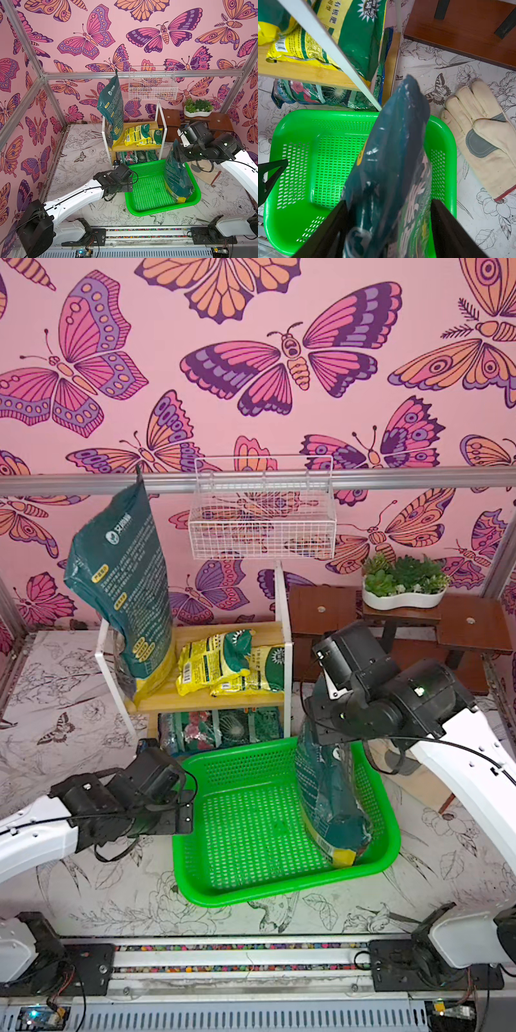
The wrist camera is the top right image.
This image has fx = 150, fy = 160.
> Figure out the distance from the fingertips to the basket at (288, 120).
About 31.0 cm
